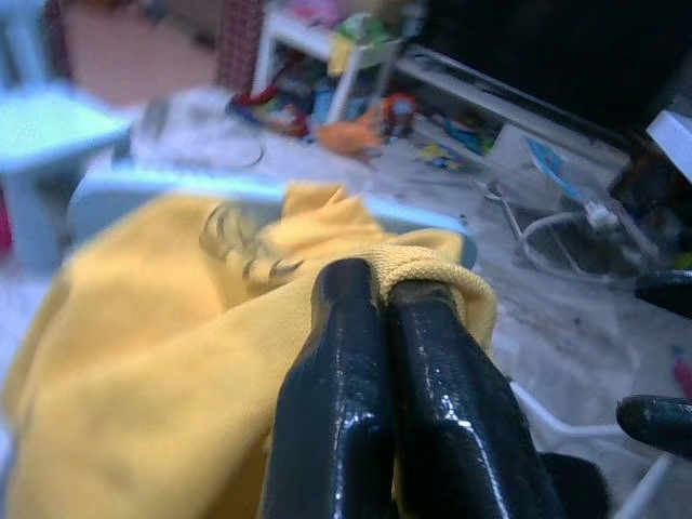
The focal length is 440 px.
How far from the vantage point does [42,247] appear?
946mm

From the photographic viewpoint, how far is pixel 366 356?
0.062m

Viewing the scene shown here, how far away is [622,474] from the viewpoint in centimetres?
99.8

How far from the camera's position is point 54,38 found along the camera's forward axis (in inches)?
40.74

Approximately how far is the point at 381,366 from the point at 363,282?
21 millimetres

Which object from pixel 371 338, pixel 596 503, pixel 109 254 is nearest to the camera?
pixel 371 338

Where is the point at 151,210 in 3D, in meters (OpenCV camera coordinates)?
(-0.095, -0.023, 0.215)

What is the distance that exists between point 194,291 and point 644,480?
46.10 inches

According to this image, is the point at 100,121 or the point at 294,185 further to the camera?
the point at 100,121

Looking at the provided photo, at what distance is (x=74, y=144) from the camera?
35.31 inches

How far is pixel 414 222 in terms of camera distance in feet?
1.366

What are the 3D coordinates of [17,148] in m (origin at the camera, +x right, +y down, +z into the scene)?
(-0.635, -0.212, 0.849)

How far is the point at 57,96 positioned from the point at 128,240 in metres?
1.032

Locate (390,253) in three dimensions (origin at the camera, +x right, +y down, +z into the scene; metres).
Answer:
(0.010, -0.001, 0.097)

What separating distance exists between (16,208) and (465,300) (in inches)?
41.56

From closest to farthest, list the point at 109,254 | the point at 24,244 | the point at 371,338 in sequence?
the point at 371,338
the point at 109,254
the point at 24,244

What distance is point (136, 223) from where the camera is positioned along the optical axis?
8.27 inches

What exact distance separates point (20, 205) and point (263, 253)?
921 millimetres

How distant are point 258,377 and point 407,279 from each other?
0.043 m

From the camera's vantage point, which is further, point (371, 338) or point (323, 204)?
point (323, 204)

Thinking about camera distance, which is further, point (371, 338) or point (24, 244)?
point (24, 244)

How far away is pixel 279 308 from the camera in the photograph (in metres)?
0.116

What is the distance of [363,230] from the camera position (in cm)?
36.1
